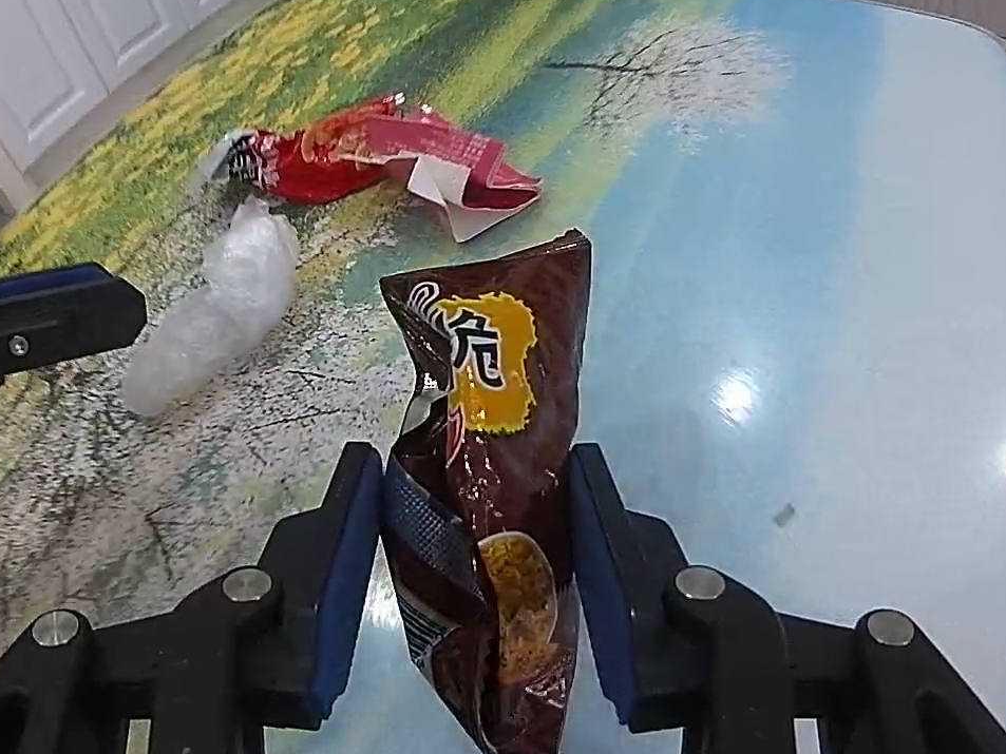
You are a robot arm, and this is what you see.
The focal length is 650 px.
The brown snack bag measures 3.1 cm across.
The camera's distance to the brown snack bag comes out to 9.8 cm.
